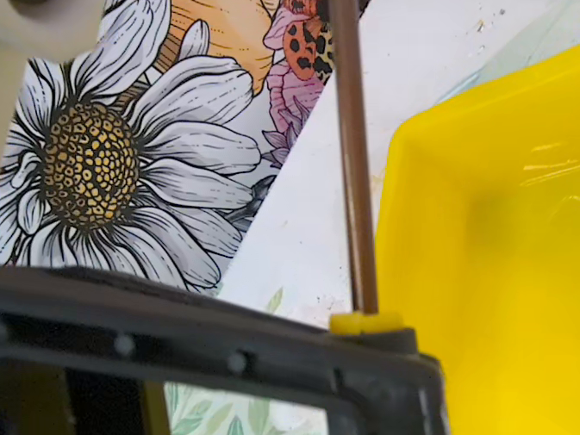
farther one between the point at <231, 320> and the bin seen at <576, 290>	The bin seen at <576, 290>
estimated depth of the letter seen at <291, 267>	Not visible
